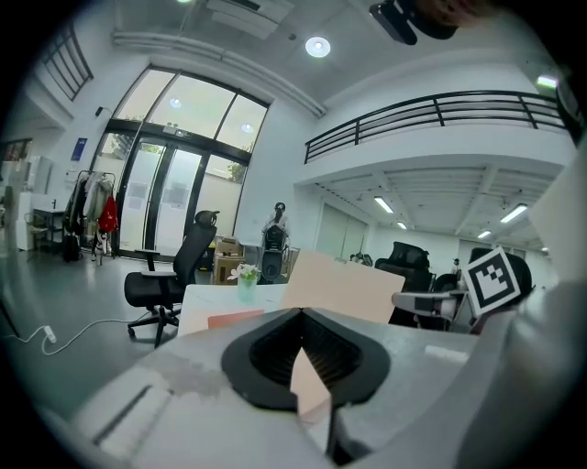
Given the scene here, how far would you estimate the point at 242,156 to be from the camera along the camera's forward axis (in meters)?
2.689

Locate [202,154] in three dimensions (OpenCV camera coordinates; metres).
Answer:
(-1.950, -1.730, 2.262)

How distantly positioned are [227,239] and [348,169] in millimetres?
2516

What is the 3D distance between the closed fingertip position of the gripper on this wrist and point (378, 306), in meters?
0.208

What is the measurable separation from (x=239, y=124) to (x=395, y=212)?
5.230 m

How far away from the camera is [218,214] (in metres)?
2.676

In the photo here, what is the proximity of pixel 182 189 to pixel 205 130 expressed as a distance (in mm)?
1339

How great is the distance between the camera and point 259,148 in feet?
8.976

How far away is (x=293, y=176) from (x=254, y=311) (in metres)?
3.414

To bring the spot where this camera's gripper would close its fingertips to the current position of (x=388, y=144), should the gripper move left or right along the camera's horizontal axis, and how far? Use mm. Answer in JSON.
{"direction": "right", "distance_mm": 1346}

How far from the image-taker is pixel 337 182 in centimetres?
327.1

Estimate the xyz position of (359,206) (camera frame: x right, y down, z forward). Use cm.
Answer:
(230.6, -116.0, 475.2)

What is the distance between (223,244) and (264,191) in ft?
4.752

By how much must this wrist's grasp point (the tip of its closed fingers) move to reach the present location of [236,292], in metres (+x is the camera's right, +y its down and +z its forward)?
(-0.279, 0.191, 0.454)

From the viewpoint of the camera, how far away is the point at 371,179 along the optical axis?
8.594 ft

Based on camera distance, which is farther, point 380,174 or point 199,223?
point 380,174

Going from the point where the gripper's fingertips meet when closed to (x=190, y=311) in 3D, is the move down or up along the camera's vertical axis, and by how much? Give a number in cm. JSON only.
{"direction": "down", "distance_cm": 18.1}

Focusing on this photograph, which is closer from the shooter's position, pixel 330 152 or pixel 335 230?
pixel 330 152

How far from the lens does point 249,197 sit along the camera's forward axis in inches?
110.75

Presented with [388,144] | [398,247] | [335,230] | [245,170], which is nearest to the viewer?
[398,247]

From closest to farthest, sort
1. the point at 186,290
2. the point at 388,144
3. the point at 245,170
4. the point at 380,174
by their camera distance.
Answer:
1. the point at 186,290
2. the point at 388,144
3. the point at 380,174
4. the point at 245,170

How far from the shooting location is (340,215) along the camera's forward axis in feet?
15.201

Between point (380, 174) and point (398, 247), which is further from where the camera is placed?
point (380, 174)

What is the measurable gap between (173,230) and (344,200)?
4816 mm

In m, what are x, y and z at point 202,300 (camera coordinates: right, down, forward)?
(-0.346, 0.230, 0.422)

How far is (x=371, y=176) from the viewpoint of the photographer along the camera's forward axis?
8.220 feet

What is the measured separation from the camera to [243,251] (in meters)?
2.442
